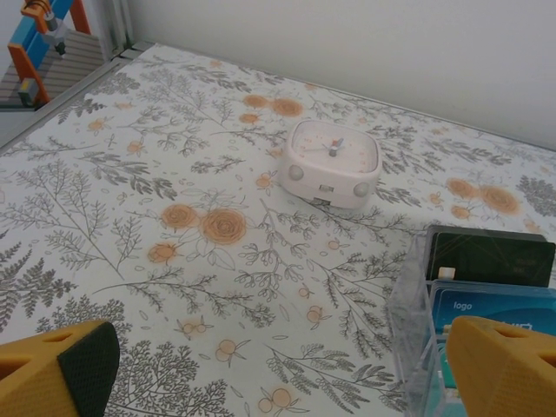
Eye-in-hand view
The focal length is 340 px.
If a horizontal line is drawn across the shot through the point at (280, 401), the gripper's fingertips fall above it.
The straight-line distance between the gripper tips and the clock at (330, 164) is 23.3 centimeters.
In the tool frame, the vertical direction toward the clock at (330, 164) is down.
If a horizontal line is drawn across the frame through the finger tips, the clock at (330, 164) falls above it.
